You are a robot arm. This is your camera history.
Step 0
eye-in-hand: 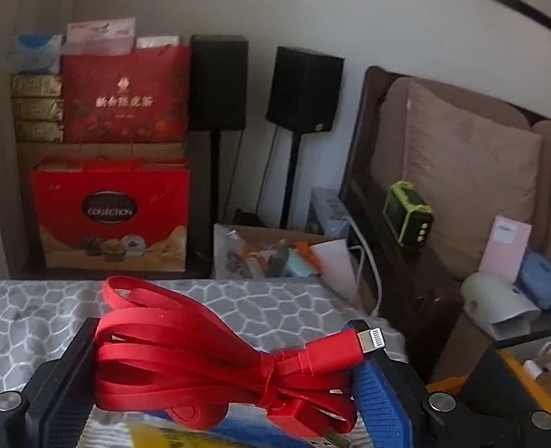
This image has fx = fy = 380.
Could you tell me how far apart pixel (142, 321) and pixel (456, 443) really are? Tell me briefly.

It's about 80 mm.

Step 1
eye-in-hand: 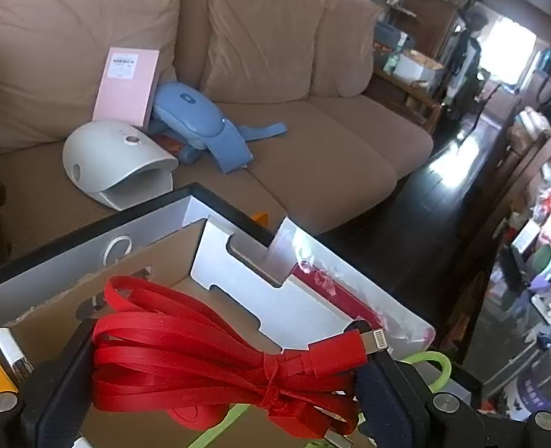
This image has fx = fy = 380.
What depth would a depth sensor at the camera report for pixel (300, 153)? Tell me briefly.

The camera is 1028 mm from pixel (300, 153).

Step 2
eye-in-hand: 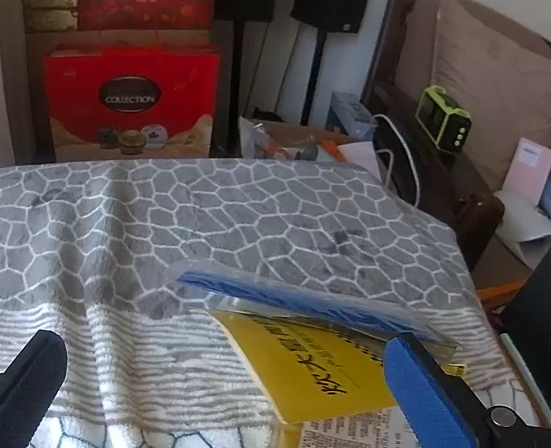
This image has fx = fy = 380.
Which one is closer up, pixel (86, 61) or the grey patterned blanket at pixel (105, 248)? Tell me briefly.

The grey patterned blanket at pixel (105, 248) is the nearer one.

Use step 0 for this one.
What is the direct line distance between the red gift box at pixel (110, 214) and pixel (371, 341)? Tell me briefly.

They're about 725 mm apart.

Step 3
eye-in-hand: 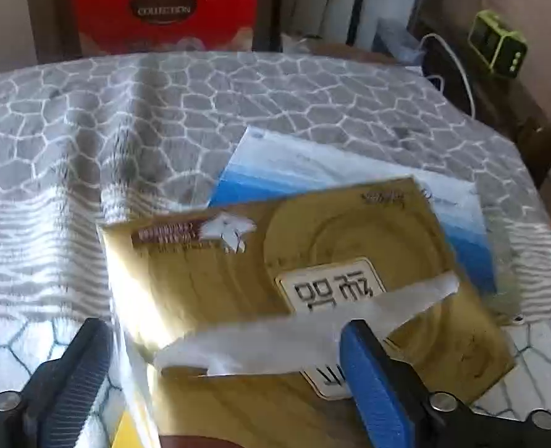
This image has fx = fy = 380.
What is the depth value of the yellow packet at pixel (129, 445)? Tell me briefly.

Around 114 mm.

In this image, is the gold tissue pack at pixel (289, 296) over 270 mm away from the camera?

Nope.

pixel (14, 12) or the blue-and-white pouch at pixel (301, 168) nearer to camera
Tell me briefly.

The blue-and-white pouch at pixel (301, 168) is closer to the camera.

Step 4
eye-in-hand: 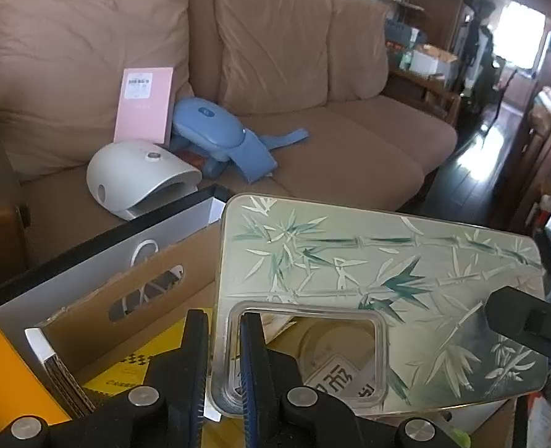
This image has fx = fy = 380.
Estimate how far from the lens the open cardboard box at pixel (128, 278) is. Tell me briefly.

225 mm.

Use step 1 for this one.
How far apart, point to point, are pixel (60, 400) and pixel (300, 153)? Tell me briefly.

They're about 993 mm apart.

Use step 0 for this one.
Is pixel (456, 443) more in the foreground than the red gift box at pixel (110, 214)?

Yep.

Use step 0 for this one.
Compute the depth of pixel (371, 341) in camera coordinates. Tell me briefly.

97 mm.

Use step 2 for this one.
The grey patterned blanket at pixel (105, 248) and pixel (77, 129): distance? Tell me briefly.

~478 mm

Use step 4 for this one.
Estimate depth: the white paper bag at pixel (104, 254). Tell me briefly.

252 mm, roughly.

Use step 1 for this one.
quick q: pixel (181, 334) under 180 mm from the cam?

Yep.

